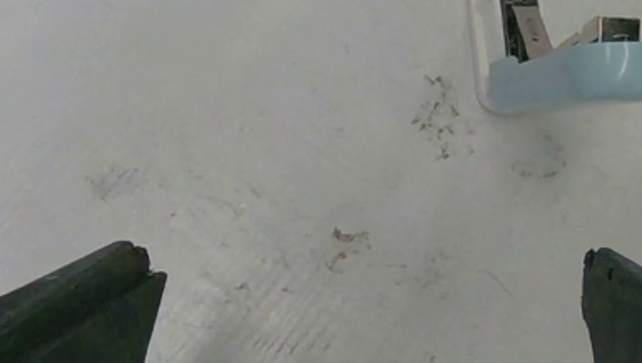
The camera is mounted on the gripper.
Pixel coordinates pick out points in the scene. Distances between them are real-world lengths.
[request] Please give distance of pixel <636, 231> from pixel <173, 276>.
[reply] Roughly 19.4 cm.
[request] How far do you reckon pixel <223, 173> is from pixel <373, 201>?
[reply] It comes to 6.2 cm.
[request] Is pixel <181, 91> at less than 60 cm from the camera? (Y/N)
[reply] Y.
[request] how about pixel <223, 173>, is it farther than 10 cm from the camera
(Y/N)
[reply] Y.
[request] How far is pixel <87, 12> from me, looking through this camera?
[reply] About 31.6 cm from the camera.
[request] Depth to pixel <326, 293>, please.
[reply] It's roughly 28.9 cm from the lens.
